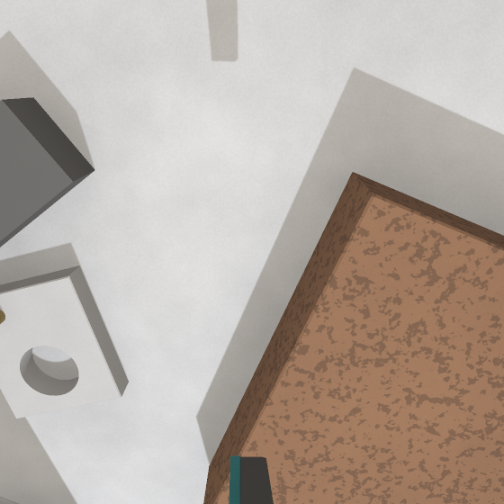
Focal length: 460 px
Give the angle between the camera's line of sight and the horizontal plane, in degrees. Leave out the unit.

70

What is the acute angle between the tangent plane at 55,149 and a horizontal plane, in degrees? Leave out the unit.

90

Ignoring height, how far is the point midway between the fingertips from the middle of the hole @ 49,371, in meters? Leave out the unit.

0.06

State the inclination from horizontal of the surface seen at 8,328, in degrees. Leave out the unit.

0

